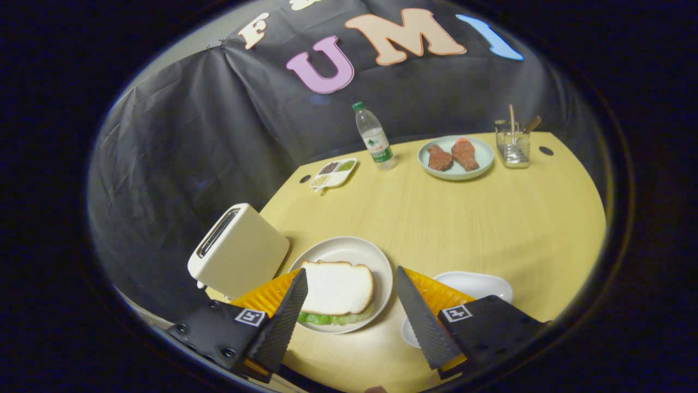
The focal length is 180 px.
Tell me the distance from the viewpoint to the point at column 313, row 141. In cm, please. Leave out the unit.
83.4
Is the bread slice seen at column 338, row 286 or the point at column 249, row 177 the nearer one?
bread slice seen at column 338, row 286
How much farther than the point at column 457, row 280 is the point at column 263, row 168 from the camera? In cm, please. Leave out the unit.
64.8
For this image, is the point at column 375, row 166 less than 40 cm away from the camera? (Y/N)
N
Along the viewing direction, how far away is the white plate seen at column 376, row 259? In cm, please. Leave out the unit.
28.6
